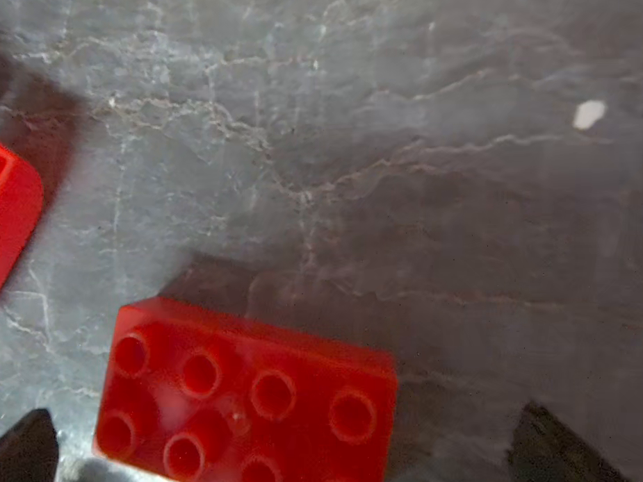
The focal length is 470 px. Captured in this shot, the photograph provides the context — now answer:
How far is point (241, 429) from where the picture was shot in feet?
0.336

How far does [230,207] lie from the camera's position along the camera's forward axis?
12.4cm

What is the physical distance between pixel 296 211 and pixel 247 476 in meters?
0.056

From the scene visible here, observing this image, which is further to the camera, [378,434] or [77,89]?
[77,89]

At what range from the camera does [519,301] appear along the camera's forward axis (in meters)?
0.117

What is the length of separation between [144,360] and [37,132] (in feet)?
0.252

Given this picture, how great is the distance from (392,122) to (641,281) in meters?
0.064

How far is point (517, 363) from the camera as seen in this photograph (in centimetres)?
11.7

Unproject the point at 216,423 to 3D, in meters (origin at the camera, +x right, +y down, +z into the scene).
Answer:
(-0.023, 0.035, 0.102)

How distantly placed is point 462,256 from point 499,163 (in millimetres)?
23

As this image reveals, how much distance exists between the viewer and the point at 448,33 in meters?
0.117

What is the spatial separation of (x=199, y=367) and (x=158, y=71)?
7.7 centimetres

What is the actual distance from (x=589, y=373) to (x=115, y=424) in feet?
0.345

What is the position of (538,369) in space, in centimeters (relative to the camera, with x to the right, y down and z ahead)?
(4.9, 2.6, 11.7)

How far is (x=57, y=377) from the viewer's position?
0.426ft

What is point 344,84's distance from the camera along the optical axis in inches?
4.73

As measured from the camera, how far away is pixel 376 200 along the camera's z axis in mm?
120

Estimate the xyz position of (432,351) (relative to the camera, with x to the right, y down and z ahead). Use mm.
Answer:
(26, 24, 119)

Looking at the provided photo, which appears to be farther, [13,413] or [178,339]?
[13,413]

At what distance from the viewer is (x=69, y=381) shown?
0.130 meters

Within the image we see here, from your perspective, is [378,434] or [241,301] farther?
[241,301]
